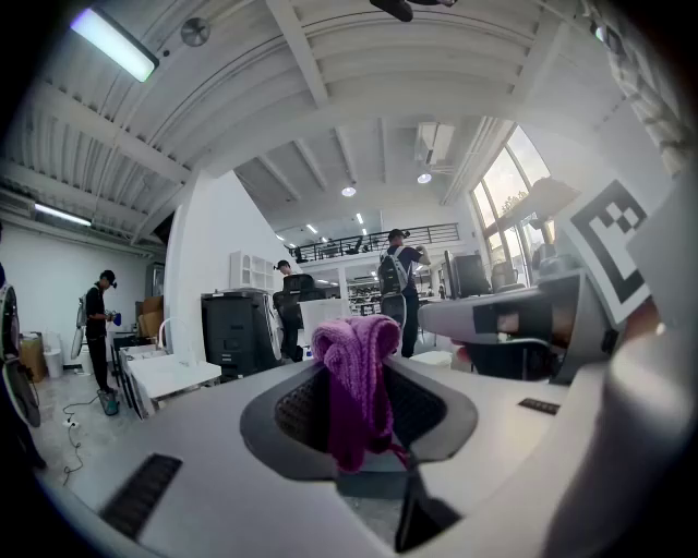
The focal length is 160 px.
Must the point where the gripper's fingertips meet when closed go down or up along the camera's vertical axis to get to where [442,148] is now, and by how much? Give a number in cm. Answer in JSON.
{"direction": "up", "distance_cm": 390.9}

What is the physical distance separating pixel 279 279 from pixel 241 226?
142.2 centimetres

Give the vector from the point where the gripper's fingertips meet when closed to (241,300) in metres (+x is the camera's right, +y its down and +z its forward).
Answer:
(-1.010, 0.157, 1.229)

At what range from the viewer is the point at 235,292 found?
50.88 inches

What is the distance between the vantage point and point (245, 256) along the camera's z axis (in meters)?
2.660

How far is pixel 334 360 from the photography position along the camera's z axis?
0.093 m

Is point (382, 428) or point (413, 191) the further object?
point (413, 191)

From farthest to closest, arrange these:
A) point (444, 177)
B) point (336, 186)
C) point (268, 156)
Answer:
point (336, 186) > point (444, 177) > point (268, 156)

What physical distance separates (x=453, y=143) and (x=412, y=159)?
5.027ft

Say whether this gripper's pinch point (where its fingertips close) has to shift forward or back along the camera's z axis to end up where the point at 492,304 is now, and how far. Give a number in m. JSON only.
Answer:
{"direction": "back", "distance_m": 0.027}

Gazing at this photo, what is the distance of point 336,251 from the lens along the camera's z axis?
690.2cm

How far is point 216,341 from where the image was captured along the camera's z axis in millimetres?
1224

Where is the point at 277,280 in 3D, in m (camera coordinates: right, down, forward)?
(-1.652, 0.075, 3.513)

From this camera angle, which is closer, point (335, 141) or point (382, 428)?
point (382, 428)

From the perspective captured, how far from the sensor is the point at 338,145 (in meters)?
4.706

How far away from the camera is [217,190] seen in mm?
2197

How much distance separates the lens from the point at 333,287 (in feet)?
23.193

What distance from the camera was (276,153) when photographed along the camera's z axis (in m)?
4.394

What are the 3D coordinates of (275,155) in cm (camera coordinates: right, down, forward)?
(-252.5, -407.2, 446.5)

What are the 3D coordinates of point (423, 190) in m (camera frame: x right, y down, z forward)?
(2.989, -3.611, 6.037)

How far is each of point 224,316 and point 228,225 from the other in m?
2.043

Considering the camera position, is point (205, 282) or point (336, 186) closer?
point (205, 282)

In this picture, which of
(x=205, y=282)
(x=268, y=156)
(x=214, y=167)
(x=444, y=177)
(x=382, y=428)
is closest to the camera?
(x=382, y=428)

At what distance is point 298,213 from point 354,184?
2.755 metres

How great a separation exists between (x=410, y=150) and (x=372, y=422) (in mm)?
6669

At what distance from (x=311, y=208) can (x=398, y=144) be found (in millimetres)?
4295

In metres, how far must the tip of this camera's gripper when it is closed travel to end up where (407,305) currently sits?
1.707
